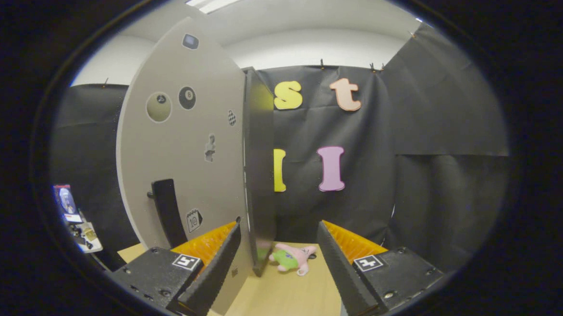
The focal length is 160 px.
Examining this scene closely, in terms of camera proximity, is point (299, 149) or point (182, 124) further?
point (299, 149)

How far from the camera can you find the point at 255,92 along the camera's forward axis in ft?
1.615

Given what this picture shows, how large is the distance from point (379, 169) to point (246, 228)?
0.828m

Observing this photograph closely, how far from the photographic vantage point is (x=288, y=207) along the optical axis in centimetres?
96.6

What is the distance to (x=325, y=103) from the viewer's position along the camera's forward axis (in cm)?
91.9

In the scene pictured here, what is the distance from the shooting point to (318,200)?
929 millimetres

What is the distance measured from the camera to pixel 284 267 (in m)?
0.526

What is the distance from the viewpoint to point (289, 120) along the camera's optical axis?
969 millimetres

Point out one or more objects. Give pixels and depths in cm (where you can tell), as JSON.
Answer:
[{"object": "shoe cabinet door", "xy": [182, 147], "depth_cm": 21.1}, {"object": "wooden tabletop", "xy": [283, 300]}, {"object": "black cloth wall", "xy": [426, 132]}]

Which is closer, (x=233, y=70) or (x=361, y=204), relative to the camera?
(x=233, y=70)

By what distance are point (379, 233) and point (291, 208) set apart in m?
0.664

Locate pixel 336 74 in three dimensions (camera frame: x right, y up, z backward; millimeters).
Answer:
(379, 670, -899)

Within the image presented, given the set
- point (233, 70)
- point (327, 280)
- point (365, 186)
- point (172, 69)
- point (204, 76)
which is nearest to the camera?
point (172, 69)

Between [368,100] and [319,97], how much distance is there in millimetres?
324

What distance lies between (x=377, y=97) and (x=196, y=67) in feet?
3.399

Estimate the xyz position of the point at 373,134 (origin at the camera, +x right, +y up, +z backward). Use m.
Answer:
(0.567, 0.179, -0.848)

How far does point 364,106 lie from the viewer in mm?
849

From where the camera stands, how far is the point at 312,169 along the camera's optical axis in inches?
37.02
